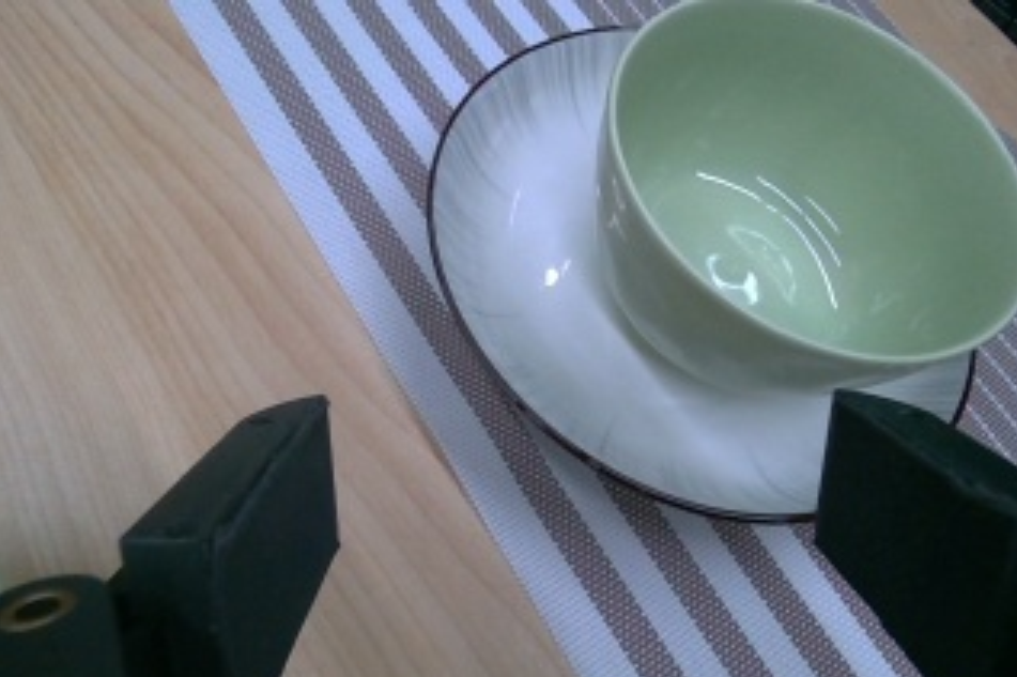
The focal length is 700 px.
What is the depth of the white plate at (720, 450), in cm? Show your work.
Actual span ~ 15.6 cm
Opposite edges: (489, 74), (728, 514)
Span in pixels = sqrt((728 - 489)**2 + (514 - 74)**2) = 501 px
Depth = focal length * actual span / span in pixels = 700 * 15.6 / 501 = 21.8 cm
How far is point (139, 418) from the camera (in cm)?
19.1
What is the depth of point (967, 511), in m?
0.07
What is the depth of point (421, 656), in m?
0.18
